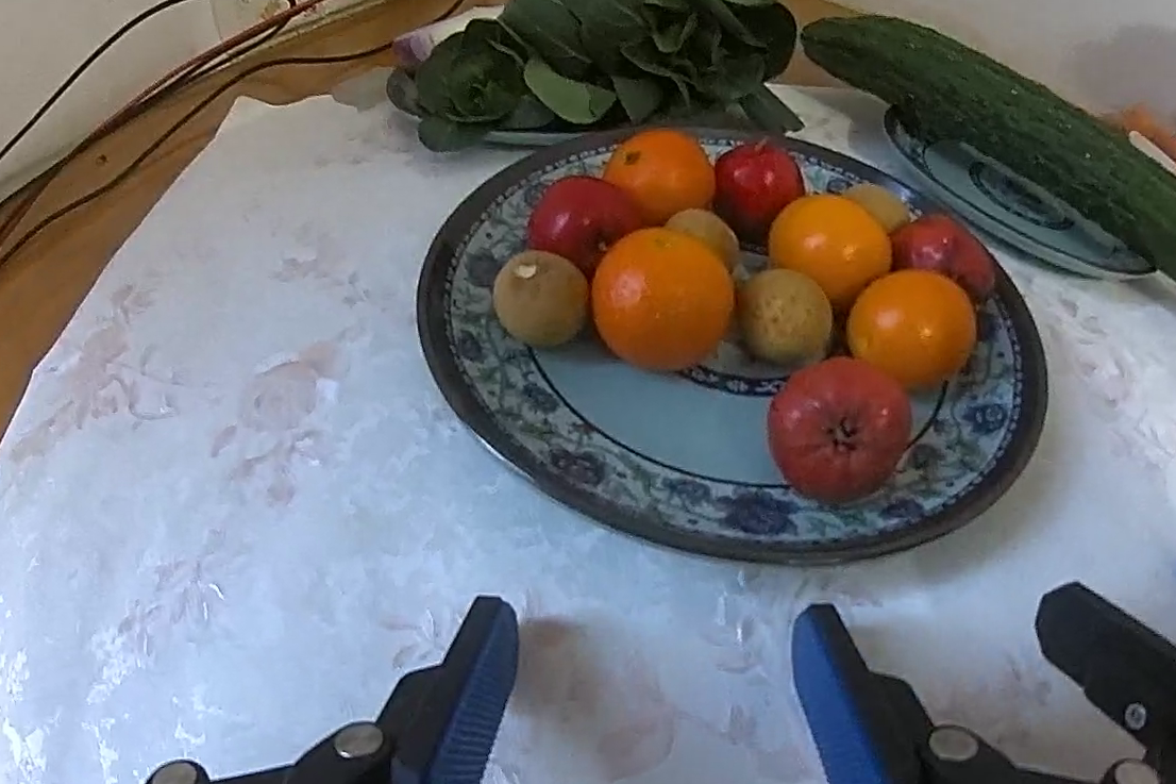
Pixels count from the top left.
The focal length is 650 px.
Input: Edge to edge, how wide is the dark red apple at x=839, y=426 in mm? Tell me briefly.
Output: About 29 mm across.
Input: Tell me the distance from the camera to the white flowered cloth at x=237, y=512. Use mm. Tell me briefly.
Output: Around 136 mm.
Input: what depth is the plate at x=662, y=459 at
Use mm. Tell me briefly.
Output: 149 mm, roughly.
